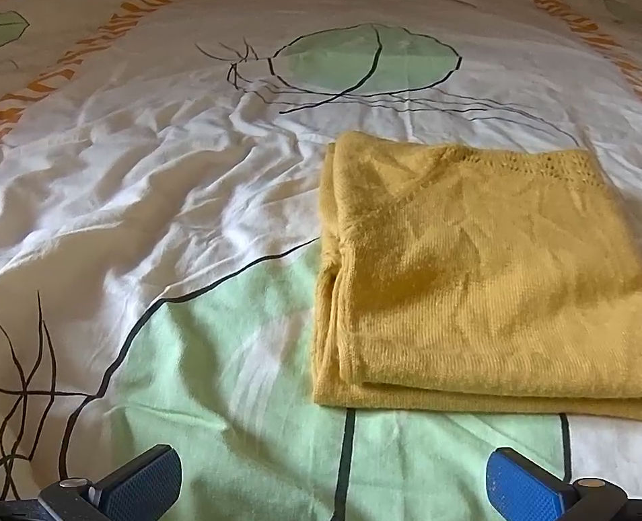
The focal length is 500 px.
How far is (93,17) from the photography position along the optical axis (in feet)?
2.436

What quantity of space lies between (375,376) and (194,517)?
0.097 metres

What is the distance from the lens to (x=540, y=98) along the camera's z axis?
1.674ft

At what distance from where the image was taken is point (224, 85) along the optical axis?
504 mm

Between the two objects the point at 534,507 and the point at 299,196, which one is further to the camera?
the point at 299,196

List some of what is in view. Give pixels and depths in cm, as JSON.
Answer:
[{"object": "white duvet", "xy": [138, 191], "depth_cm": 32.9}, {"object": "mustard-yellow knitted garment", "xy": [482, 286], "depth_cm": 25.5}]

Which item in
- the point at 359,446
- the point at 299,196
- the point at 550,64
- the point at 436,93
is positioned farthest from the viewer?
the point at 550,64

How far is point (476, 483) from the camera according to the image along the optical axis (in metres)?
0.191

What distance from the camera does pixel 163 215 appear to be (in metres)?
0.321

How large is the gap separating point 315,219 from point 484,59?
402 mm

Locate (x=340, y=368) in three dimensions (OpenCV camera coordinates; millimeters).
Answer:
(8, 46, 214)

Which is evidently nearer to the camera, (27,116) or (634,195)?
(634,195)

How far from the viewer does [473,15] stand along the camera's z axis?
744mm

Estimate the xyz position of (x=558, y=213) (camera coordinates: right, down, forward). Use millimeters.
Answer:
(147, -34, 289)

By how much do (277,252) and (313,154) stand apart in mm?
129

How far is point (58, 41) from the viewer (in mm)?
673

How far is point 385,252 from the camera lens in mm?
256

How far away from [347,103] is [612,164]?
0.262 meters
